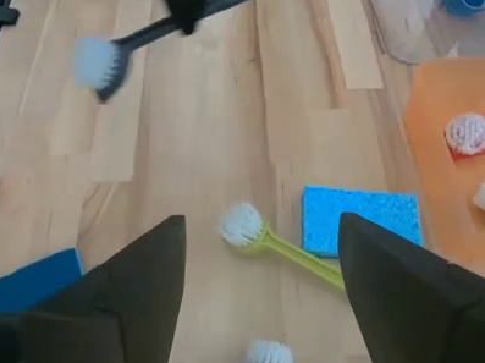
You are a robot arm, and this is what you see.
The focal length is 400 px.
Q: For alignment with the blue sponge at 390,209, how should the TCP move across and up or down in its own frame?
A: Right 0.136 metres / down 0.109 metres.
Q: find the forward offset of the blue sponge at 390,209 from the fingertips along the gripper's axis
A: ~0.224 metres.
